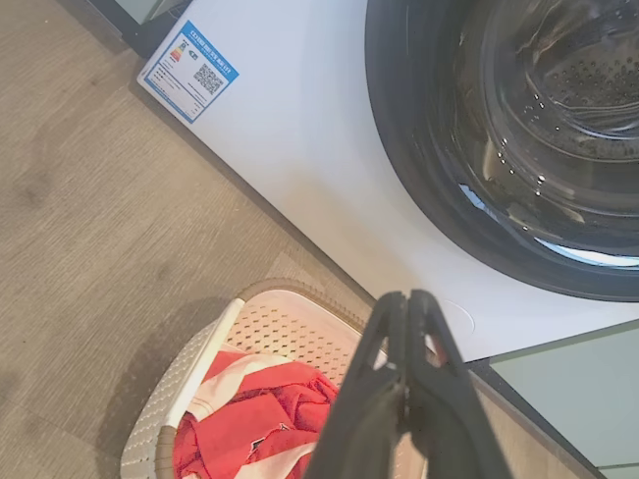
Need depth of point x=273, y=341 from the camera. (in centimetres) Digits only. 55.4
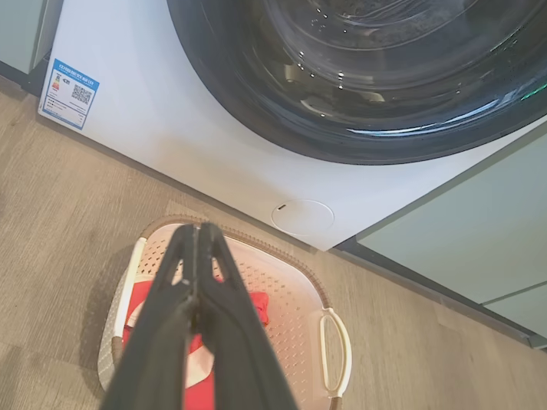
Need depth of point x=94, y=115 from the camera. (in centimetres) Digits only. 55.0
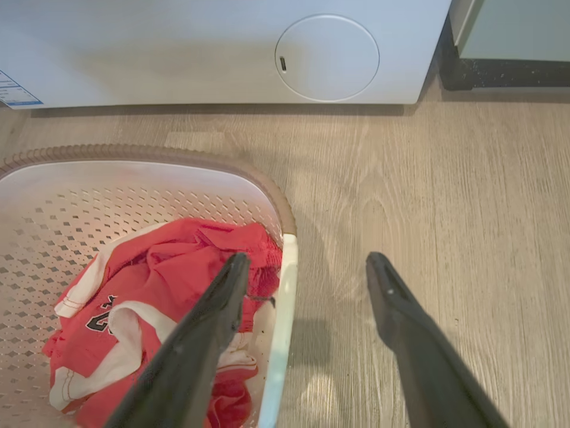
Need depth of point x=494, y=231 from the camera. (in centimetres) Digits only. 31.9
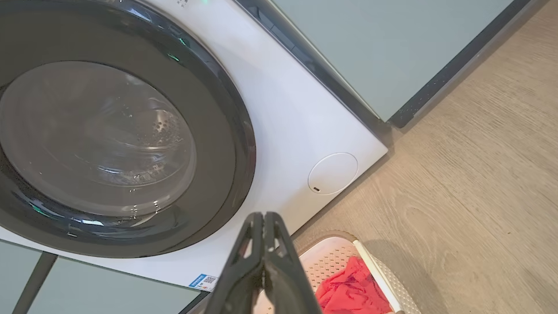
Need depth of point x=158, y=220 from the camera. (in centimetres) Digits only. 55.0
